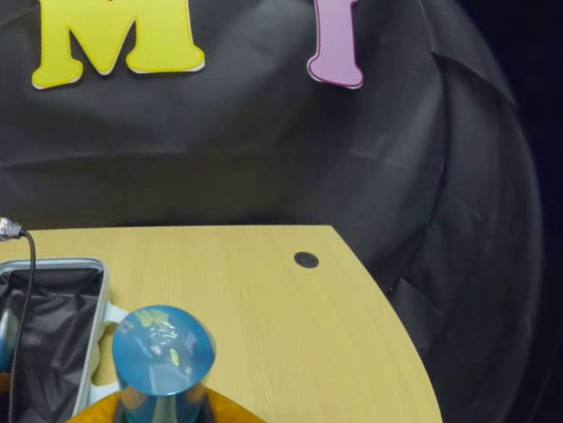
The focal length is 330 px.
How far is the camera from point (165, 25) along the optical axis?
0.48m

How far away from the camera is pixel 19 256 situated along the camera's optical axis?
463 mm

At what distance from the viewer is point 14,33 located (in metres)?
0.39

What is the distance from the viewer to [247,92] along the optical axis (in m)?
0.58

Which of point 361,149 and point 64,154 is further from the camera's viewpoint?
point 361,149

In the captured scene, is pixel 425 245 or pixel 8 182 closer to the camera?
pixel 8 182

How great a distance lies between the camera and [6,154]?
1.612ft

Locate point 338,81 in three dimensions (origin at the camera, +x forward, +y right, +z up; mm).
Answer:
(616, 143, 304)

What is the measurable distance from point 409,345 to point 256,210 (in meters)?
0.45

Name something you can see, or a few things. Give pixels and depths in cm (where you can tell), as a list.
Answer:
- round blue cap [162,363]: 7.4 cm
- suitcase [56,333]: 32.4 cm
- cable [12,385]
- wooden table [320,353]: 40.7 cm

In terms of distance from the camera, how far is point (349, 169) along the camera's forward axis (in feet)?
2.40

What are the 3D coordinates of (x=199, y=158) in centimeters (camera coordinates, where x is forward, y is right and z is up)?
(61.7, -15.8, 12.3)

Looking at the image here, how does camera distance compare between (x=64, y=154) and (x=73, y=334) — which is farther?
(x=64, y=154)

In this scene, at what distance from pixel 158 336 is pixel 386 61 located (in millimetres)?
786

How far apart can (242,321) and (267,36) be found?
22.68 inches

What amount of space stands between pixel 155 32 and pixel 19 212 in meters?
0.56

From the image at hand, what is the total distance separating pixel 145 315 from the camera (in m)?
0.09

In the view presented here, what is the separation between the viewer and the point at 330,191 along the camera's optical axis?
0.74m
